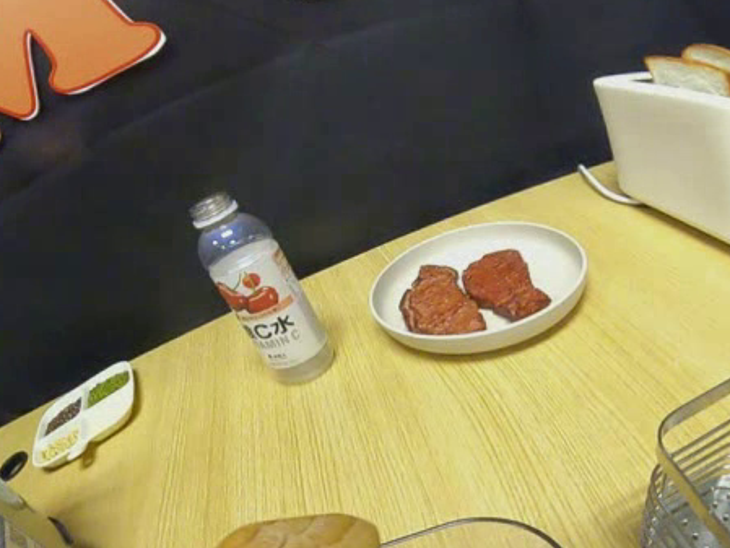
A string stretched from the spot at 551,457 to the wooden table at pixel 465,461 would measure 6 cm.
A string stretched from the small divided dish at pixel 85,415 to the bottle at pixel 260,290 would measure 32 cm.
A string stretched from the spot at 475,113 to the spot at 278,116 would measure 25 cm.
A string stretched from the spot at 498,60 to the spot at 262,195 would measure 38 cm.
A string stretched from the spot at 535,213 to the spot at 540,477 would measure 42 cm.
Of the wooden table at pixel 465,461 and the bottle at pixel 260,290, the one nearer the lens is the wooden table.
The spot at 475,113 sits 66 cm from the camera.
